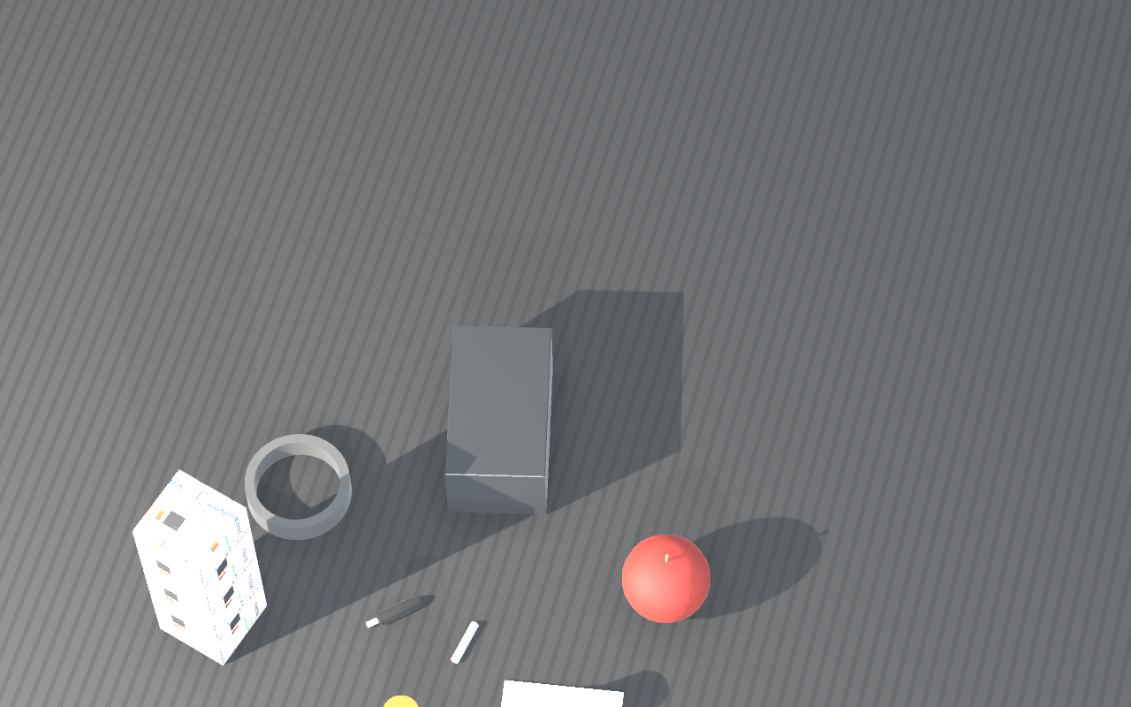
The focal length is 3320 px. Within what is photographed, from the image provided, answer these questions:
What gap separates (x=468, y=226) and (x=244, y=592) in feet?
1.469

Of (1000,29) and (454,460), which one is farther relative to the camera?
(1000,29)

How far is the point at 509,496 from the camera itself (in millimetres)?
2896

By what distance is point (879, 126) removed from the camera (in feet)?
10.230

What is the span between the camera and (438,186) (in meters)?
3.092

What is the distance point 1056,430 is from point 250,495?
717 mm

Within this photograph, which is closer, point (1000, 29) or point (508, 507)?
point (508, 507)

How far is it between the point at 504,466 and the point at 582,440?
0.389ft

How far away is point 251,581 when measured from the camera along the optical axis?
281.7 cm

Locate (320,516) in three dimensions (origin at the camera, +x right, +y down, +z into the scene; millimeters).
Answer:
(-214, 142, 2901)

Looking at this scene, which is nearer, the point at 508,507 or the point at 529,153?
the point at 508,507

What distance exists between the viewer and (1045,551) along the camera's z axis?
2903 millimetres

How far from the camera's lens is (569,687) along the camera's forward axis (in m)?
2.842

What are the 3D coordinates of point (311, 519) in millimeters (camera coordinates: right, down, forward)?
(-222, 145, 2899)

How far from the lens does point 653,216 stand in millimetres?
3073

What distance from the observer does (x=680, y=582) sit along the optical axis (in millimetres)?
2821

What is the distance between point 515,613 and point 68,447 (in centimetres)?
43.3
